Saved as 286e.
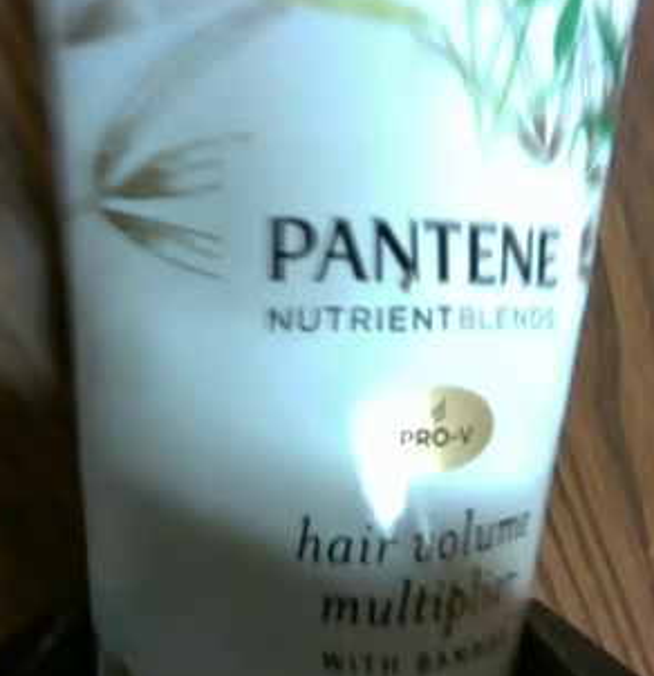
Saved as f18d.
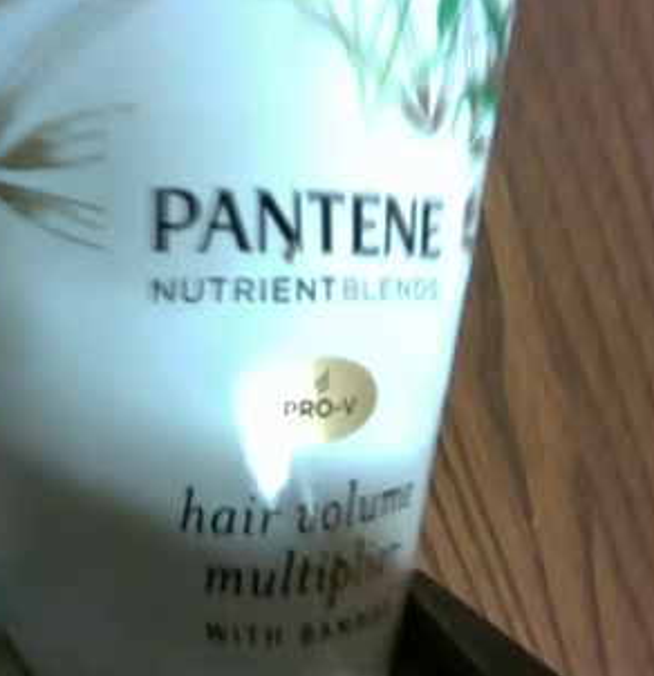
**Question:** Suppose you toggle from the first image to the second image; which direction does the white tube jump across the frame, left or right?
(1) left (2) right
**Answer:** (1) left

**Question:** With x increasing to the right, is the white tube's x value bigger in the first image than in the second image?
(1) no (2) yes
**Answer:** (2) yes

